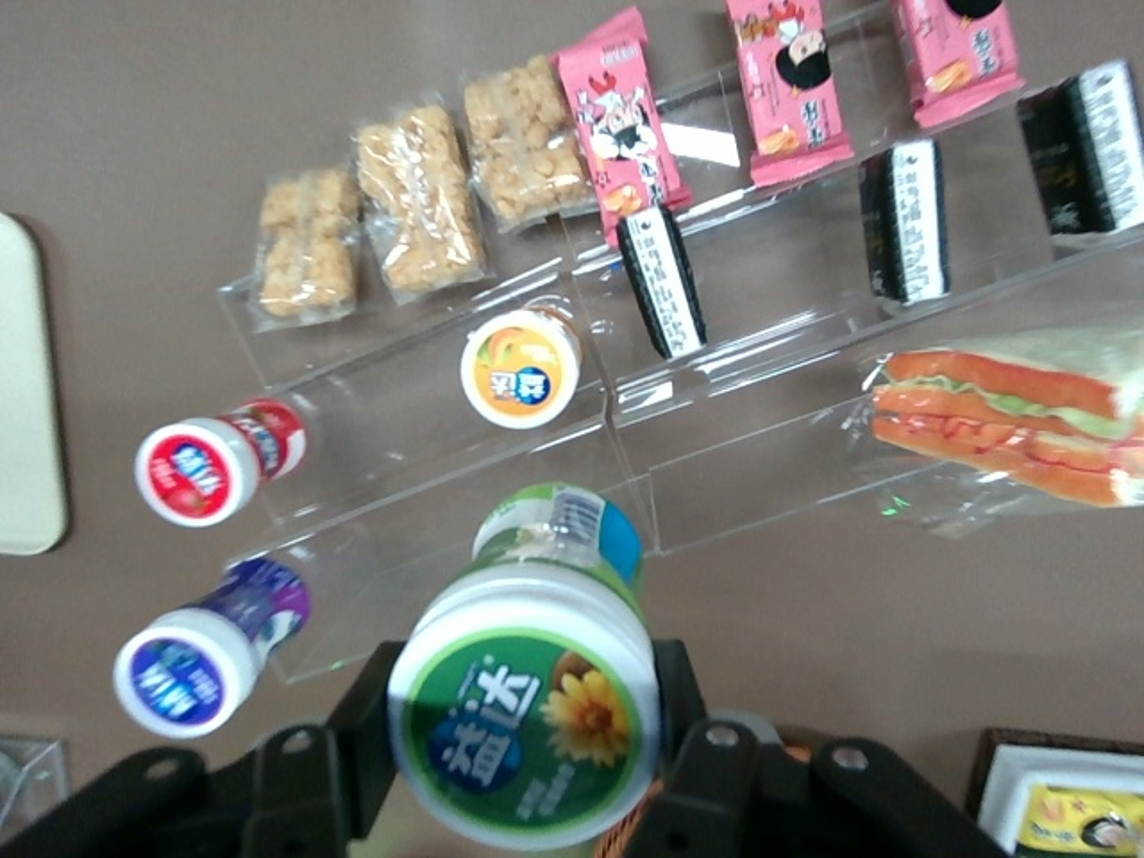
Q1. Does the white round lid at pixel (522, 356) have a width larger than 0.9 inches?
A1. yep

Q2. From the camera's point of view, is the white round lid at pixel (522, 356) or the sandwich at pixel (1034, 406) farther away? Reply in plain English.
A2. Looks like the white round lid.

